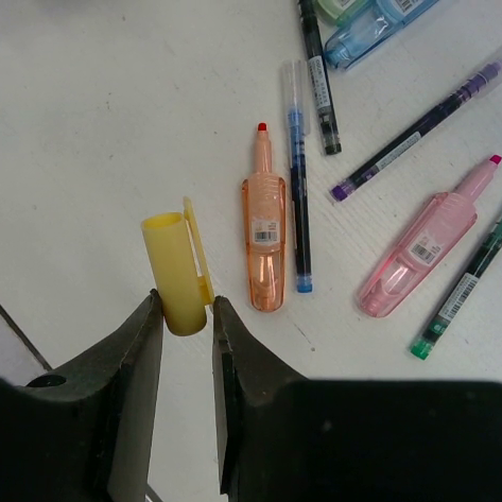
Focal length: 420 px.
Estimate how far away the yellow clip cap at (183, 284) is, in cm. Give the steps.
Physical size ≈ 4.0 cm
Edges: (165, 213), (196, 332)
Apparent size = √((196 − 165)² + (332 − 213)²) = 123 px
Distance from the camera = focal length × physical size / apparent size = 420 × 4.0 / 123 = 13.7 cm
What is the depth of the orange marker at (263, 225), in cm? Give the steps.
Physical size ≈ 11.6 cm
Edges: (263, 123), (263, 310)
Apparent size = 310 − 123 = 187 px
Distance from the camera = focal length × physical size / apparent size = 420 × 11.6 / 187 = 26.1 cm
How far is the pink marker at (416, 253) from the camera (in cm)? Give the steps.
Physical size ≈ 11.7 cm
Edges: (367, 313), (498, 156)
Apparent size = √((498 − 367)² + (313 − 156)²) = 204 px
Distance from the camera = focal length × physical size / apparent size = 420 × 11.7 / 204 = 24.1 cm
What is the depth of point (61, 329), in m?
0.297
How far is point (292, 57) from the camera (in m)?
0.255
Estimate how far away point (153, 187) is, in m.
0.277
